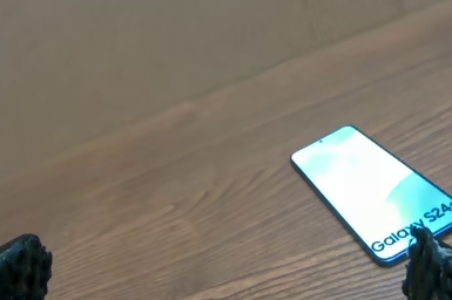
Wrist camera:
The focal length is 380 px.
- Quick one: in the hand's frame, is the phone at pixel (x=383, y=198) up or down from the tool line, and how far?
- Down by 0.119 metres.
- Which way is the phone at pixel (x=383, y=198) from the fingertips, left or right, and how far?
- Right by 0.122 metres.
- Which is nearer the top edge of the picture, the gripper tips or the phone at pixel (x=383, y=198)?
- The phone at pixel (x=383, y=198).
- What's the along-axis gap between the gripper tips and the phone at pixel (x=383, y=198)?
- 0.175 metres.
